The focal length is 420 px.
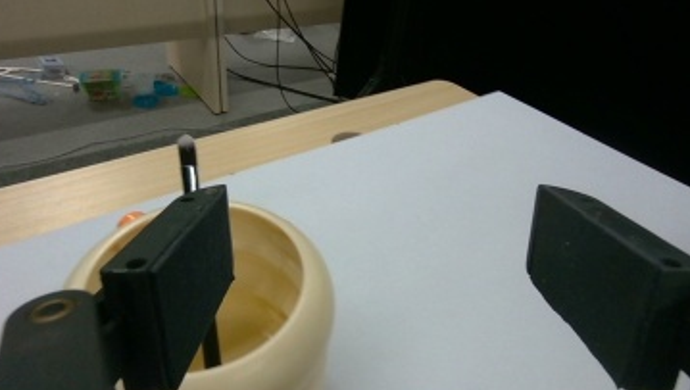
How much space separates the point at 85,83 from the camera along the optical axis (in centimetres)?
161.2

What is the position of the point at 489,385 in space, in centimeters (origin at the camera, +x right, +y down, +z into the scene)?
(8.3, 10.9, 24.2)

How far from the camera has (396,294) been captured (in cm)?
28.4

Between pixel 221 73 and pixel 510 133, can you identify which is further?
pixel 221 73

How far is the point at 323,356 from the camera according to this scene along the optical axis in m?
0.167

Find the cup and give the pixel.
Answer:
[296,296]

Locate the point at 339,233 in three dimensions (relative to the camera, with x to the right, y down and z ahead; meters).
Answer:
(-0.004, 0.029, 0.322)

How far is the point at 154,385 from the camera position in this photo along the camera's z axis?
6.9 centimetres

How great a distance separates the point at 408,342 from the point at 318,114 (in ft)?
1.046

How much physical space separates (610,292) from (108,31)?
4.990 feet

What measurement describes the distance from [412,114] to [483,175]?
0.156 m

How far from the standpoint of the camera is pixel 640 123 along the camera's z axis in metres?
0.841

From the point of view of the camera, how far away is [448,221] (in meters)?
0.348

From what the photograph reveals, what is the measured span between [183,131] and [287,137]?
124.0 cm

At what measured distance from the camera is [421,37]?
1.302 meters

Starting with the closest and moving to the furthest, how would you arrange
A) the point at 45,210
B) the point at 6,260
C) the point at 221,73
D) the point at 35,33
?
the point at 6,260, the point at 45,210, the point at 35,33, the point at 221,73

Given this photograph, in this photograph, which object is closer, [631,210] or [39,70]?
[631,210]

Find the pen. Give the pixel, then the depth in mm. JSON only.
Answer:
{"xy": [189, 168], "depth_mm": 179}

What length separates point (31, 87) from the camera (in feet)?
5.472
